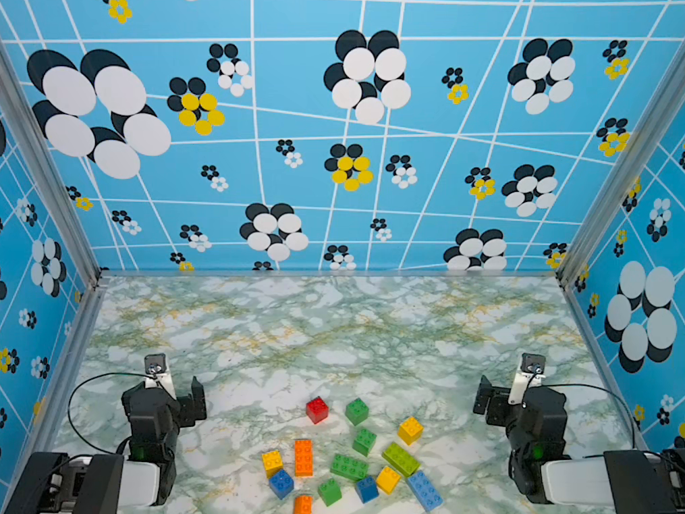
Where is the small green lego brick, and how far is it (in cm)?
(330, 490), 87.2 cm
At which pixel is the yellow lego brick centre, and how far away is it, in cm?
(388, 479), 88.1 cm
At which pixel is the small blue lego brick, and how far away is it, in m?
(367, 490), 0.878 m
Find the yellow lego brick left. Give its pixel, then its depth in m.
(272, 463), 0.884 m
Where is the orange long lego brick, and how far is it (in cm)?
(302, 449), 92.3 cm
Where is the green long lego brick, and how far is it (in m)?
(345, 466), 0.901 m
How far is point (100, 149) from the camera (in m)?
1.014
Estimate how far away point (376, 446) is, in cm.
93.9
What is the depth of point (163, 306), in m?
1.166
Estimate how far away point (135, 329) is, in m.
1.124
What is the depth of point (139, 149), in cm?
101.5
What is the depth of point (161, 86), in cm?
91.6
